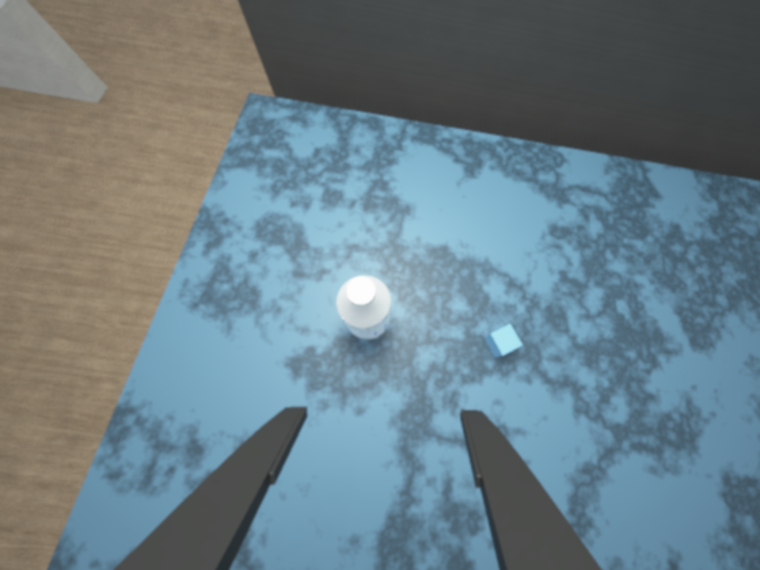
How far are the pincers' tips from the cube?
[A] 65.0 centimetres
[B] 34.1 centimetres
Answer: B
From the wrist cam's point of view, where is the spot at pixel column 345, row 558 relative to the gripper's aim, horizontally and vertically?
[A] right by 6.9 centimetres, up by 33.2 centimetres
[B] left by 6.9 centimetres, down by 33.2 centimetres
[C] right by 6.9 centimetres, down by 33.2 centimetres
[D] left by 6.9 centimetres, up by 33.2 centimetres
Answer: B
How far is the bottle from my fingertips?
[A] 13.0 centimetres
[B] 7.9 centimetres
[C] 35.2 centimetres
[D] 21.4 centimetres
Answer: D
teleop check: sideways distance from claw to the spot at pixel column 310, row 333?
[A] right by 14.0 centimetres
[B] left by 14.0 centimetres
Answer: B
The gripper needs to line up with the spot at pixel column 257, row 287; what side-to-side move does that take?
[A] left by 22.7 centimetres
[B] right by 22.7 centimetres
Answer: A
